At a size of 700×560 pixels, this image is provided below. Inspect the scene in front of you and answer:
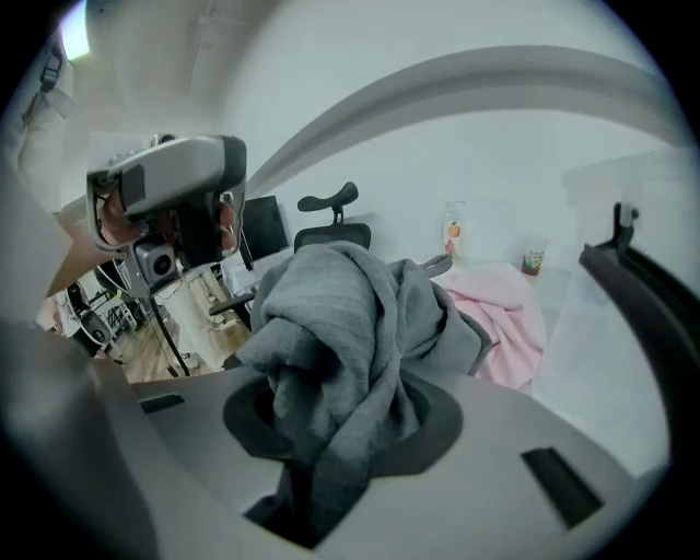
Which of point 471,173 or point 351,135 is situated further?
point 351,135

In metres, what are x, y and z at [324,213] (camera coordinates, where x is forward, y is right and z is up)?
(1.106, -0.159, 0.426)

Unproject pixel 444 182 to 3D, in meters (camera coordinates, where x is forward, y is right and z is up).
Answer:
(0.568, 0.399, 0.381)

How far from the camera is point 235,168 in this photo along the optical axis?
0.060 m

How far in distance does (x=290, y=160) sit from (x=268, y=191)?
53.2 centimetres

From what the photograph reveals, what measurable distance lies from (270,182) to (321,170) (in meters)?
0.758

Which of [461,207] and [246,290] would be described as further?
[246,290]

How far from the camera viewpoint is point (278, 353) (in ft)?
0.219

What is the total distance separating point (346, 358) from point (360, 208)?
93.7cm

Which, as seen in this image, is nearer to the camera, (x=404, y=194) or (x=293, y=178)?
(x=404, y=194)

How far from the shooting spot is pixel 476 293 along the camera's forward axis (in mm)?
260

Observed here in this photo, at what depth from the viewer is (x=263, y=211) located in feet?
4.213

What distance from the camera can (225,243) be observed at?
0.352ft

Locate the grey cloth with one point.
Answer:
(329,316)

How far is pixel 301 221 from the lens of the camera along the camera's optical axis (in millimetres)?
1326

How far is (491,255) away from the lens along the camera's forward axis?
1.811ft

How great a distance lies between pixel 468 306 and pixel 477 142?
626mm

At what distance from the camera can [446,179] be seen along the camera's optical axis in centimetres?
55.9
